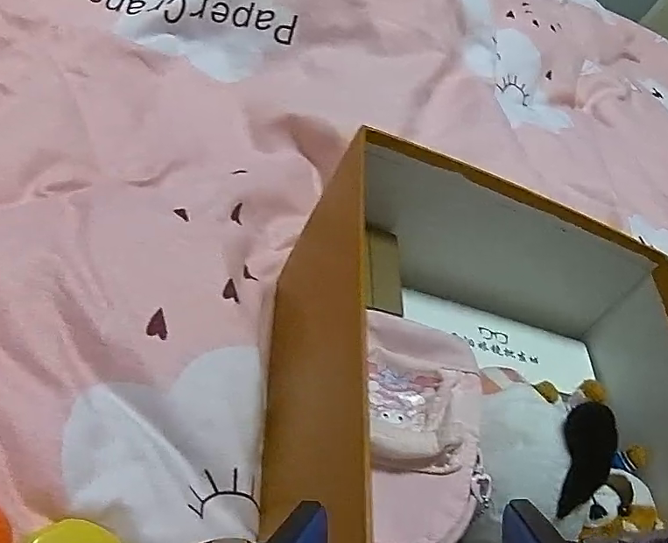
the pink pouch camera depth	282 mm
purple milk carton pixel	Not in the image
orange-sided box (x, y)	(x=319, y=389)
